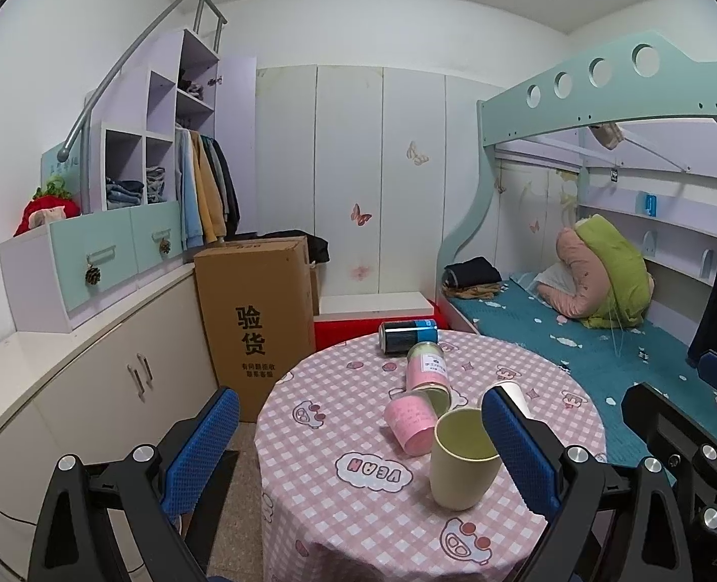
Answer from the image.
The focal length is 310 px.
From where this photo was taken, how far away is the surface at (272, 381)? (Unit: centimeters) 129.3
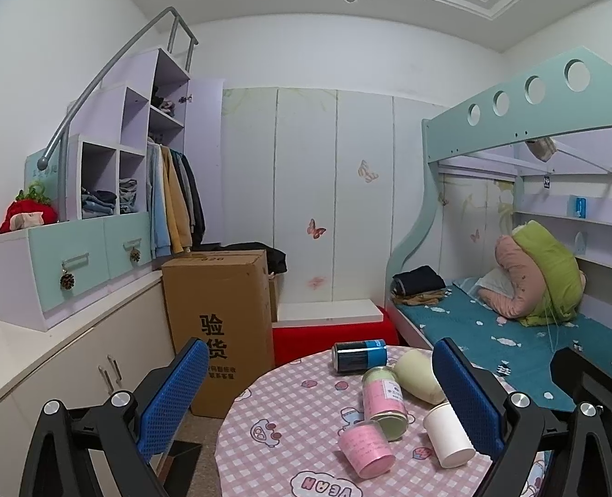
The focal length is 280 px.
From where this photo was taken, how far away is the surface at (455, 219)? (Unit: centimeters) 185.5
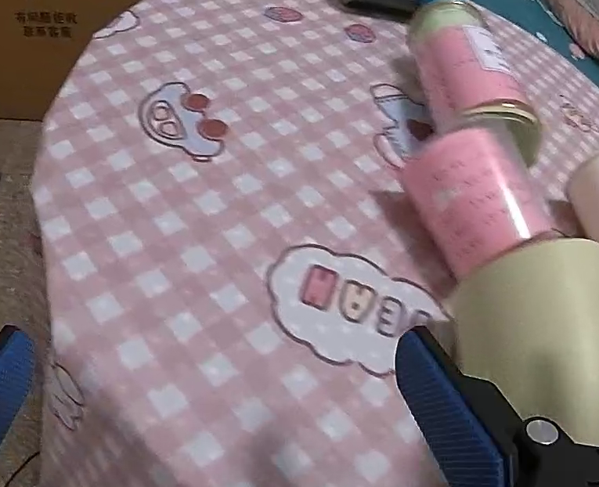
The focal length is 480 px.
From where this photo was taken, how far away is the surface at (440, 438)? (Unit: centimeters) 9.7
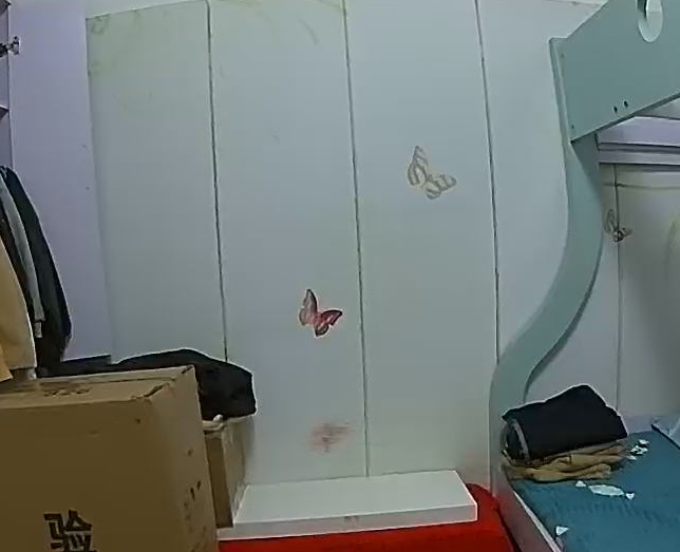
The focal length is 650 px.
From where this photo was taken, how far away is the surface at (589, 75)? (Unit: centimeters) 160.5
